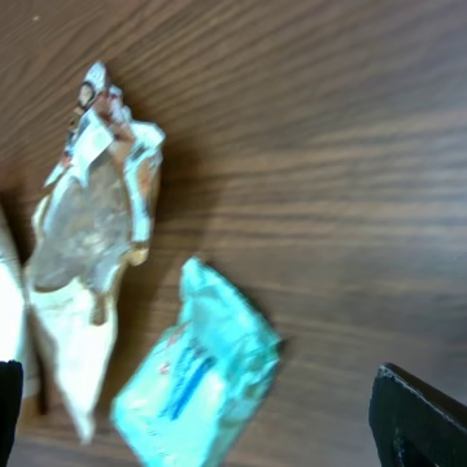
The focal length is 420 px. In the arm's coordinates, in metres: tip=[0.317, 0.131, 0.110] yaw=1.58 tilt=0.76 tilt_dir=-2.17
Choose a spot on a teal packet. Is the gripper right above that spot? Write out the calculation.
Teal packet: at (190, 397)
Spot straight below the gripper: (360, 304)
Error right in the picture ≈ -0.077 m
Error up in the picture ≈ -0.053 m
Picture right, in the arm's axes = (cos(yaw), sin(yaw)) = (cos(1.58), sin(1.58)) = (-0.009, 1.000)
Picture up, in the arm's axes = (-sin(yaw), cos(yaw)) = (-1.000, -0.009)
Move = error right × picture right + error up × picture up = -0.077 × (-0.009, 1.000) + (-0.053) × (-1.000, -0.009) = (0.054, -0.077) m
Goal = tip + move = (0.317, 0.131) + (0.054, -0.077) = (0.371, 0.054) m
Length of the move = √(0.054² + (-0.077)²) = 0.094 m
Lined up (within 0.02 m)? 0.094 ≥ 0.02, so no
